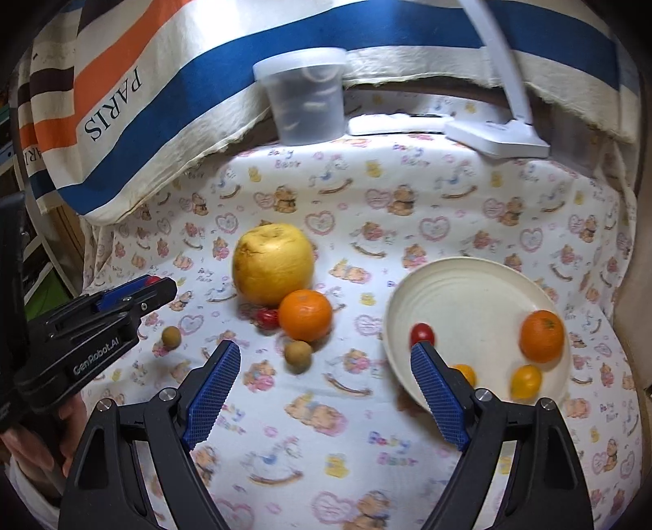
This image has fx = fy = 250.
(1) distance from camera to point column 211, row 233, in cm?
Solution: ~33.5 centimetres
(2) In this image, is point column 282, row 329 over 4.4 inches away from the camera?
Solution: Yes
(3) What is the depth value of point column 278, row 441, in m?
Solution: ~0.158 metres
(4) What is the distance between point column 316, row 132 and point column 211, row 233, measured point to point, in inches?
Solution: ~8.1 inches
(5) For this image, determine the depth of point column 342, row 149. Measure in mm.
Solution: ~229 millimetres
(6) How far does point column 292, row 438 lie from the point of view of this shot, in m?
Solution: ~0.160 metres
